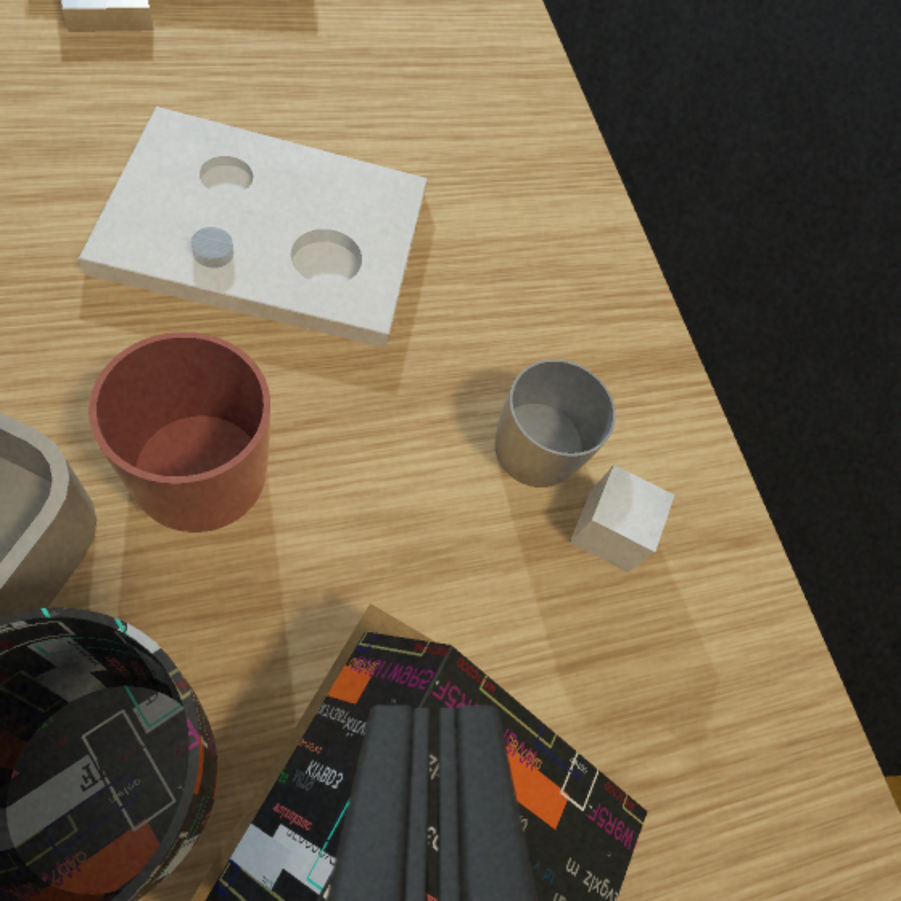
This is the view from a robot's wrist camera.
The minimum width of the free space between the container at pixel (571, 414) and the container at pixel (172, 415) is 9.1 cm.
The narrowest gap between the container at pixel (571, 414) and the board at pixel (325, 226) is 6.0 cm.
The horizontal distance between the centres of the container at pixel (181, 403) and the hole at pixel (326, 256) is 11.3 cm.
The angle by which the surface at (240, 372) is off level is 88 deg.
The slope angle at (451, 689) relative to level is 32 deg.
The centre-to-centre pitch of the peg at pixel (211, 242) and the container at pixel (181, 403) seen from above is 10.0 cm.
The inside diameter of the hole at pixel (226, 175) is 2.4 cm.
